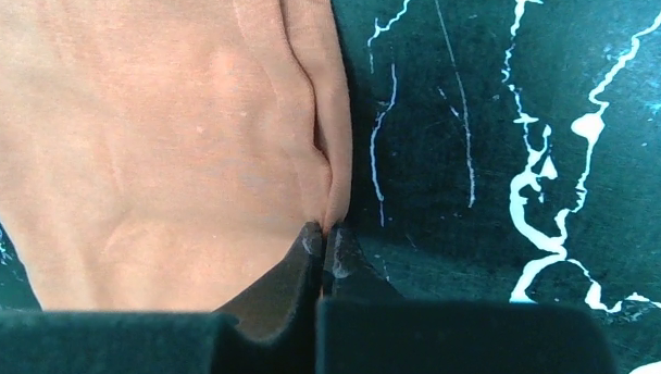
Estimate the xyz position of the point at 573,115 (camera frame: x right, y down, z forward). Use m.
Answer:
(0.061, -0.018, 0.114)

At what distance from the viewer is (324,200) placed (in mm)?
150

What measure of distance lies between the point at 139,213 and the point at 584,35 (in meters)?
0.16

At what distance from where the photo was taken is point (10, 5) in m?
0.15

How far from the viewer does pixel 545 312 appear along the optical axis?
0.03 meters

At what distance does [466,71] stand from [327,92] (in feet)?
0.12

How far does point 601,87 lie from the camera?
108mm

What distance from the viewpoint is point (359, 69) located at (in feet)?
0.42

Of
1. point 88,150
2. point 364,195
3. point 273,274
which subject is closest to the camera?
point 273,274

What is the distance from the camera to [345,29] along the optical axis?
0.12 meters

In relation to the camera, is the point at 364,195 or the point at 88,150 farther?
the point at 88,150

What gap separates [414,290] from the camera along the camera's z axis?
16.5 cm

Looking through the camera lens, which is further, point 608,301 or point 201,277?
point 201,277

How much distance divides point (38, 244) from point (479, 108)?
0.20 m

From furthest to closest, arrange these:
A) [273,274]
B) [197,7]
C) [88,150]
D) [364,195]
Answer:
[88,150] → [364,195] → [197,7] → [273,274]

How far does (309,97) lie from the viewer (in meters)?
0.13

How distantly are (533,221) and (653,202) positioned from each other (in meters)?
0.03

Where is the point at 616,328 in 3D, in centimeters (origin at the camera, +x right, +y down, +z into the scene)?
(9.0, 4.5, 14.4)

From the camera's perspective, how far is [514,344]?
0.03 metres

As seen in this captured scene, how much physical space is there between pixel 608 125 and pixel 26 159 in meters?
0.20

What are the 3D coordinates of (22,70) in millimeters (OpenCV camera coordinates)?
(-107, -41, 166)

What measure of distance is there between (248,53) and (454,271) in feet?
0.31

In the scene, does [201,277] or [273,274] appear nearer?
[273,274]
